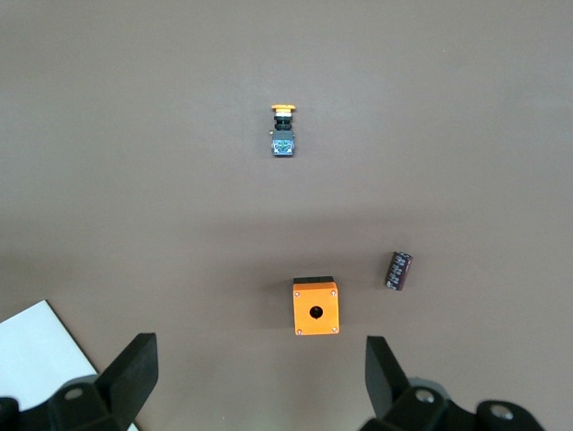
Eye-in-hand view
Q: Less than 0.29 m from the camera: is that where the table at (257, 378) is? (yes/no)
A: No.
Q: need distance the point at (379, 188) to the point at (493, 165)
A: Around 0.195 m.
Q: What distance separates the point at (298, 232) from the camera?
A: Around 0.621 m.
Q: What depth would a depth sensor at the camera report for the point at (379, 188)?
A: Around 0.605 m.
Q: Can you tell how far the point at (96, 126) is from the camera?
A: Around 0.599 m.
